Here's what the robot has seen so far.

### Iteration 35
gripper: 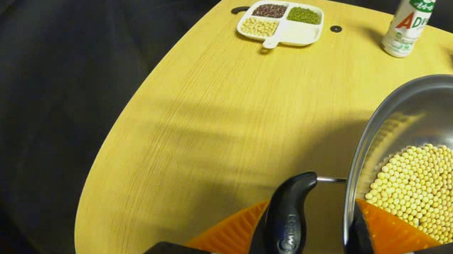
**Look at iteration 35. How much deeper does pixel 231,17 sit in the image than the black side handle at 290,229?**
Estimated 13.2 in.


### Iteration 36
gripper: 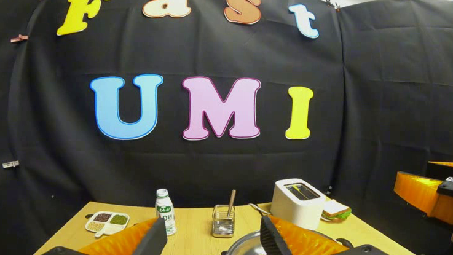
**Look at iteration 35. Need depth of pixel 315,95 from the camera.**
Depth: 11.7 in.

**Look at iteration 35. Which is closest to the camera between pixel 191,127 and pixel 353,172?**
Pixel 353,172 is the nearer one.

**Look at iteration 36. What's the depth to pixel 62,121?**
Depth: 26.0 in.

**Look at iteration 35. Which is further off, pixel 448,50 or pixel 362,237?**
Pixel 448,50.

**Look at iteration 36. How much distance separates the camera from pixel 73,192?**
Estimated at 27.5 in.

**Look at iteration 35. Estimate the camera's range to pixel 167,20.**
The depth is 26.0 in.

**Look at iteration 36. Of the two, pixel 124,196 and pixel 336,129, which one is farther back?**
My answer is pixel 336,129.

